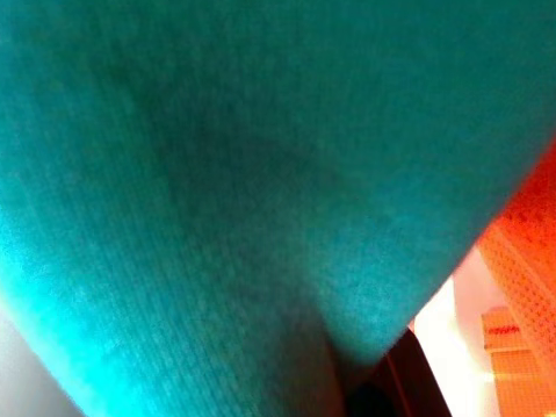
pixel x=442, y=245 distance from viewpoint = 6.3 cm
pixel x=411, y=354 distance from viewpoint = 6.6 cm
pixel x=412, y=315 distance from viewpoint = 6.5 cm
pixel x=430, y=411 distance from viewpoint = 6.2 cm
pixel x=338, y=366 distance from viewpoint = 6.2 cm
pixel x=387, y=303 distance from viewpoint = 6.2 cm
